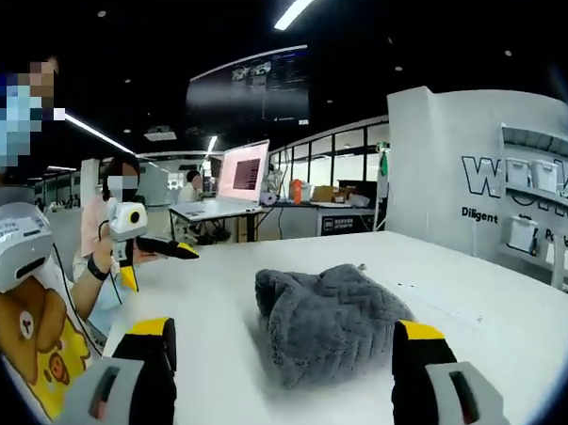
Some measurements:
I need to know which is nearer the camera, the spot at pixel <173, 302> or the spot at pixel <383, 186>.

Looks like the spot at pixel <173, 302>.

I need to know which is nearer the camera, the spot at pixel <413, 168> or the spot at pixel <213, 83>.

Looks like the spot at pixel <213, 83>.

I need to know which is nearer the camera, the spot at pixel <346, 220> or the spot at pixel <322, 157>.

Looks like the spot at pixel <346, 220>.

